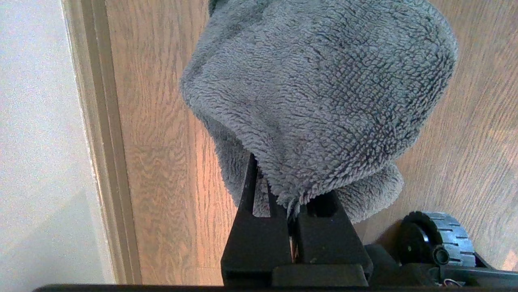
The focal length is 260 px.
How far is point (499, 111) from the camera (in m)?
0.463
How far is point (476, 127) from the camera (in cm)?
47.6
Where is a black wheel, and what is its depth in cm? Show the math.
Position in the image: (432, 231)
Edges: (397, 237), (470, 240)
Span in pixels = √((470 − 397)² + (240 − 237)²) = 73 px
Physical span ≈ 13.4 cm
Depth = focal length × physical span ÷ span in pixels = 260 × 13.4 ÷ 73 = 47.7 cm
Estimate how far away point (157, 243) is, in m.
0.617
